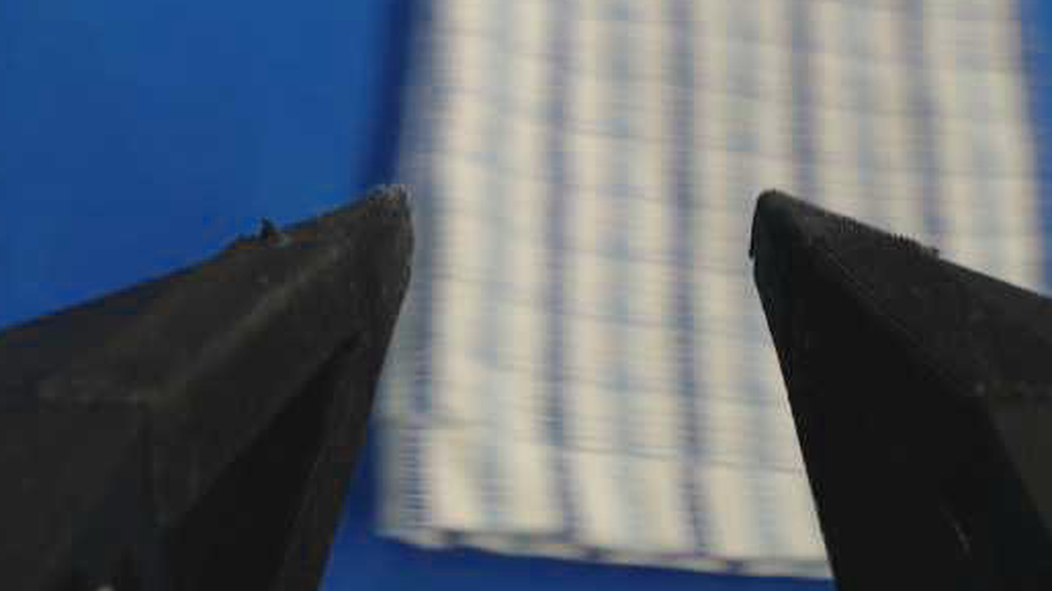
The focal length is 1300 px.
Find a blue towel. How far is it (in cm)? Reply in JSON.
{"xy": [719, 103], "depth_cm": 28.3}
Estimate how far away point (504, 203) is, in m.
0.260
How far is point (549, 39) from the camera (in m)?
0.278
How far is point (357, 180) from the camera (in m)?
0.264
